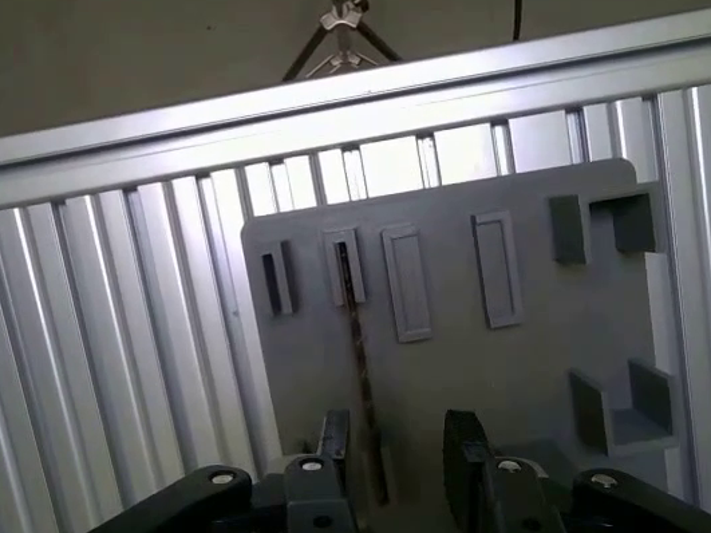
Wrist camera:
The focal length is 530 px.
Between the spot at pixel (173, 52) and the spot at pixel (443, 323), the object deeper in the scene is the spot at pixel (173, 52).
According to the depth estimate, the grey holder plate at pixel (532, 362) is 28 cm from the camera.
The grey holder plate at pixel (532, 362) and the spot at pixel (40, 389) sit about 27 cm from each other.
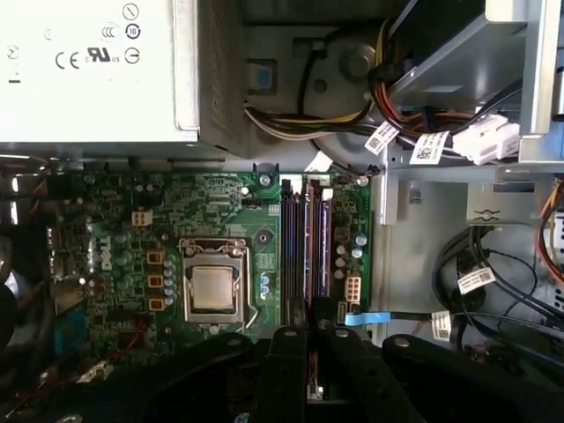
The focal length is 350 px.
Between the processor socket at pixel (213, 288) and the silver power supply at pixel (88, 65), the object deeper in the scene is the processor socket.
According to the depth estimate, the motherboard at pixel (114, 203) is 26 cm from the camera.
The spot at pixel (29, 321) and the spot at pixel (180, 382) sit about 17 cm from each other.
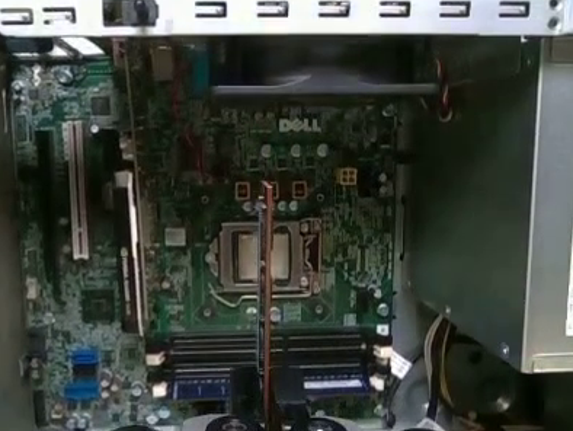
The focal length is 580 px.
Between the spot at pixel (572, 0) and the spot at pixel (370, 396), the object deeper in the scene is the spot at pixel (370, 396).
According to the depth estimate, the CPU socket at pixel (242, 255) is 37 cm from the camera.
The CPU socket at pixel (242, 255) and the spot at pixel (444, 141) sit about 14 cm from each other.
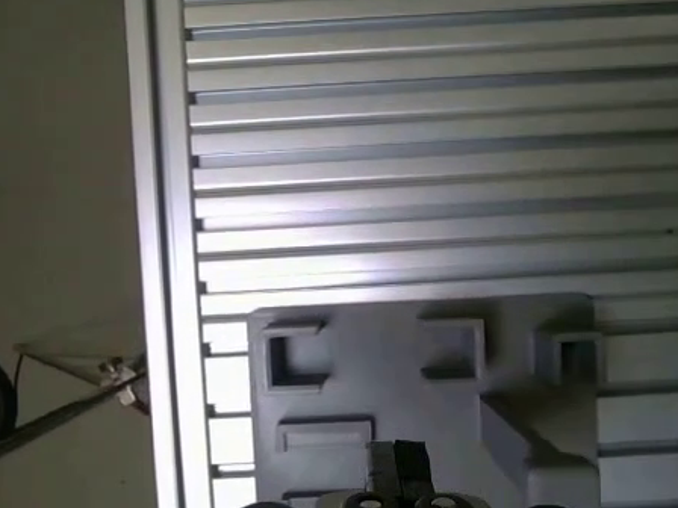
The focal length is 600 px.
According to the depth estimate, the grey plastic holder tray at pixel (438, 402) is 37 cm from the camera.
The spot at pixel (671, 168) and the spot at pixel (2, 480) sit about 130 cm from each other.
